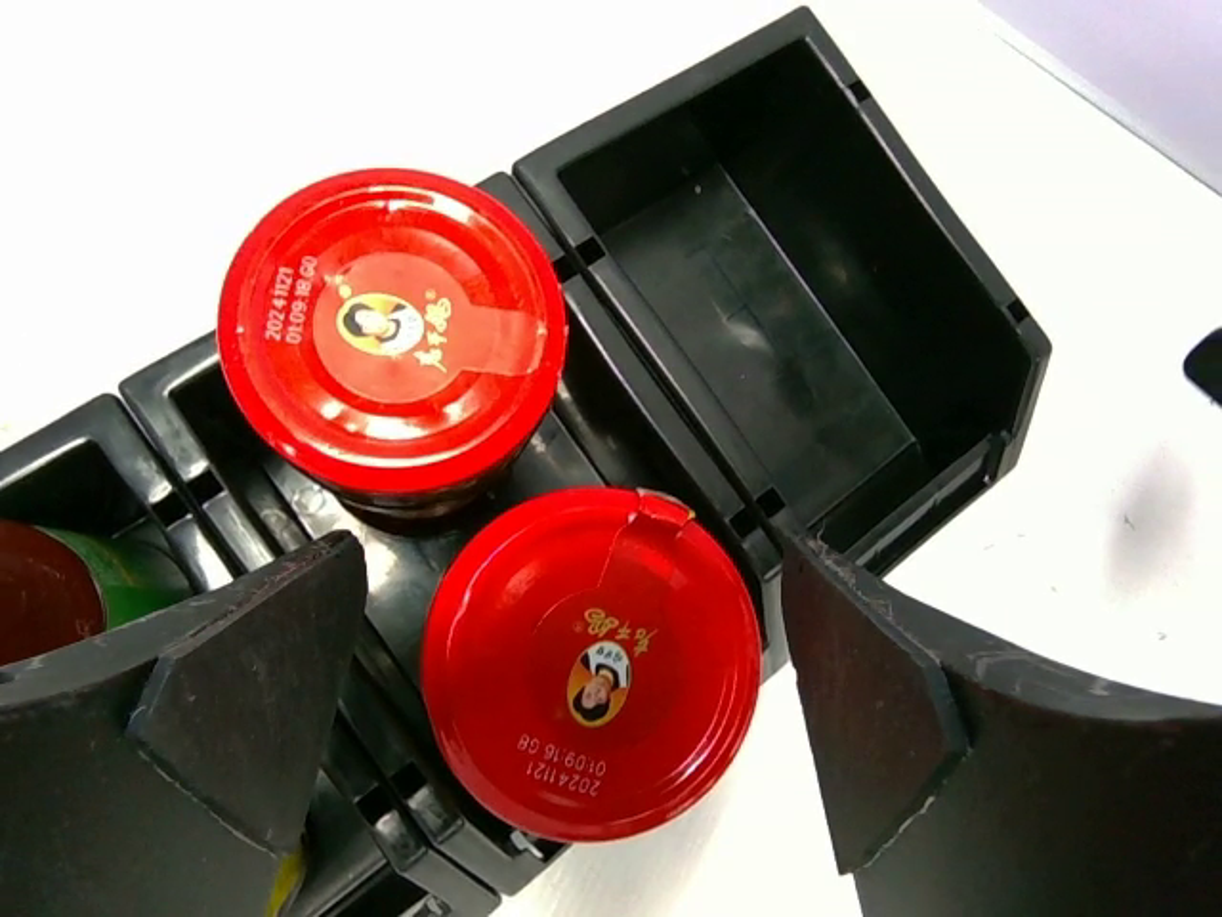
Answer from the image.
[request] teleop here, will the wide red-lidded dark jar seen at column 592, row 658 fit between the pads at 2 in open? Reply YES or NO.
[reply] NO.
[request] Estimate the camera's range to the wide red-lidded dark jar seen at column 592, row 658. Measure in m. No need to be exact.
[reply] 0.14 m.
